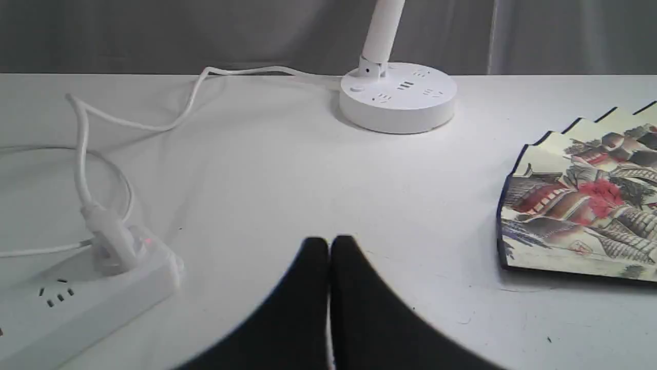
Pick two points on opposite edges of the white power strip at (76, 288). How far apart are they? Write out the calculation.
True size ~ 6.0 cm
Edge pixels: (63, 261), (102, 338)
Size in pixels = sqrt((102 - 63)**2 + (338 - 261)**2) = 86 px
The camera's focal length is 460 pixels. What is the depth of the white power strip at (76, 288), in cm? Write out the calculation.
Distance = focal length * true size / size in pixels = 460 * 6.0 / 86 = 32.1 cm
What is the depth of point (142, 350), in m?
0.308
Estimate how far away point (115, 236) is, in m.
0.316
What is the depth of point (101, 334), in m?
0.311
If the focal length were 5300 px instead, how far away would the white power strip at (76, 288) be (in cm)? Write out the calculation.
Distance = focal length * true size / size in pixels = 5300 * 6.0 / 86 = 369.8 cm
